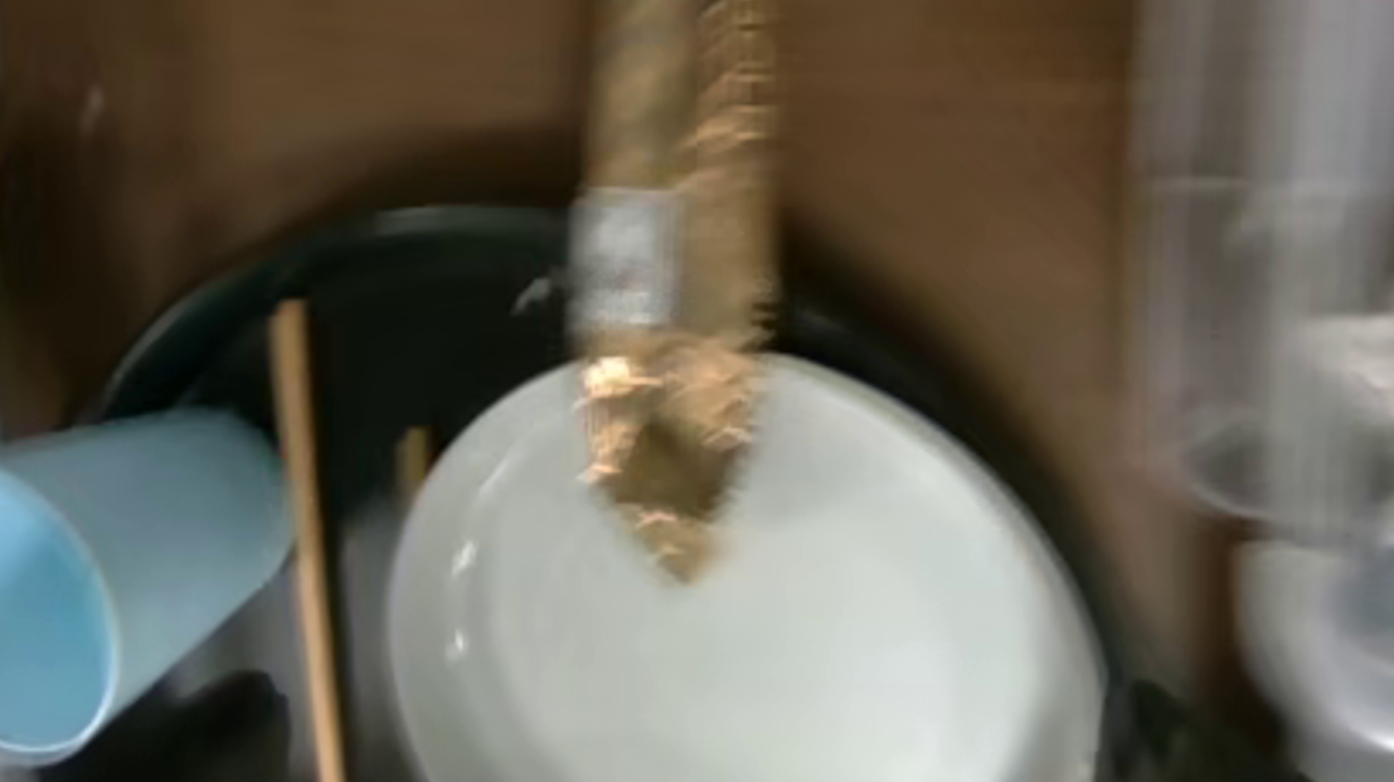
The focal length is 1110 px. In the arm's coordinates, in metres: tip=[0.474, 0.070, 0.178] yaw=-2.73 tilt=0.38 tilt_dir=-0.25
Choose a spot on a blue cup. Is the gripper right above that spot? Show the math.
Blue cup: pixel (22, 562)
Going straight down, the gripper lands at: (922, 332)
Error right in the picture ≈ -0.229 m
Error up in the picture ≈ -0.068 m
Picture right, in the arm's axes = (cos(yaw), sin(yaw)) = (cos(-2.73), sin(-2.73)) = (-0.916, -0.400)
Picture up, in the arm's axes = (-sin(yaw), cos(yaw)) = (0.400, -0.916)
Move = error right * picture right + error up * picture up = -0.229 * (-0.916, -0.400) + (-0.068) * (0.400, -0.916) = (0.183, 0.154) m
Target = tip + move = (0.474, 0.070) + (0.183, 0.154) = (0.657, 0.224) m
Distance to move = sqrt(0.183^2 + 0.154^2) = 0.239 m
Lined up (within 0.02 m)? 0.239 >= 0.02, so no
